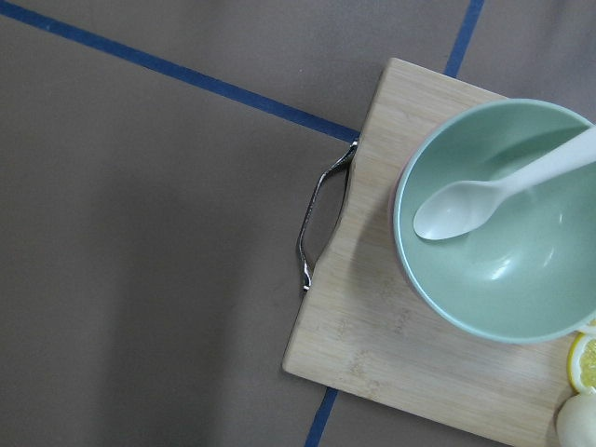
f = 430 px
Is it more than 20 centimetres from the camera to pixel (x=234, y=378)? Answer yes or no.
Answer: Yes.
